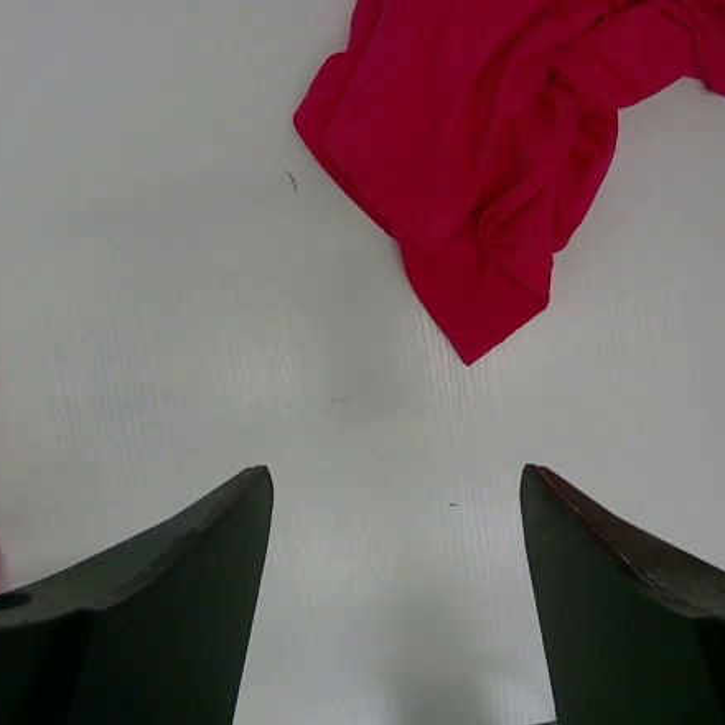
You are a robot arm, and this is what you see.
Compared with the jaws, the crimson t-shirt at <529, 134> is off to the right.
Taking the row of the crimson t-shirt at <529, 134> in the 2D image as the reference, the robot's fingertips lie below it.
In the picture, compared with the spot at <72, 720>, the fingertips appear higher.
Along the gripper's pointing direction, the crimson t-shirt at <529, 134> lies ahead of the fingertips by 28 centimetres.
